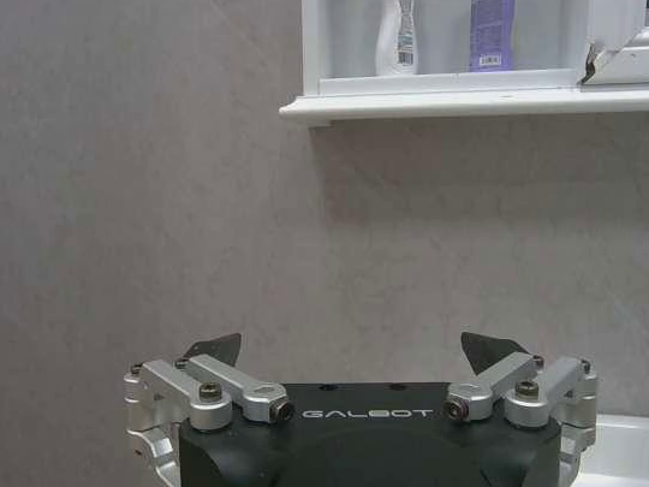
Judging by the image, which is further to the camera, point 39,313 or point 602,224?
point 39,313

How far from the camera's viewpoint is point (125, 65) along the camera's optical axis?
0.63 meters

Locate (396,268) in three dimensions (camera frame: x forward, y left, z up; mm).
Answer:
(602, -92, -32)

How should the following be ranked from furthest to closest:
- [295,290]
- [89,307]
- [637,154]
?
[89,307] → [295,290] → [637,154]

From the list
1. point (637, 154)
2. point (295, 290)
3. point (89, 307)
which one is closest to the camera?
point (637, 154)

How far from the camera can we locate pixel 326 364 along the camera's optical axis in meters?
0.65

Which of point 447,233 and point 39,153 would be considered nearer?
point 447,233

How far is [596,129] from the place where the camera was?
52.6 cm

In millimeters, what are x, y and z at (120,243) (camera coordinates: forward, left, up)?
(675, 292, 0)

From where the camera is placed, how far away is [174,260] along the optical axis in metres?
0.66

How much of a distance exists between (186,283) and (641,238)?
0.58 meters

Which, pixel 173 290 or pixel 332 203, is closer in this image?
pixel 332 203

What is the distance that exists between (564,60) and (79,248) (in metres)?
0.68

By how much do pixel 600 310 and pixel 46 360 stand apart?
78.9 cm

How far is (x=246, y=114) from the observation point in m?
0.61

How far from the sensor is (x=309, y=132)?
0.60 m

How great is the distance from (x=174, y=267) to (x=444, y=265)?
0.37 m

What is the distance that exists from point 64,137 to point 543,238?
0.66m

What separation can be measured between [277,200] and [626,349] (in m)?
0.47

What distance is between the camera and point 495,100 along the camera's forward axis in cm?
43.3

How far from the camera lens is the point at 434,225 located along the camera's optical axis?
583mm

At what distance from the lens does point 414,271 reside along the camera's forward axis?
598 millimetres

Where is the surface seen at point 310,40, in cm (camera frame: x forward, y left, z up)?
(48.7, 1.4, 21.3)
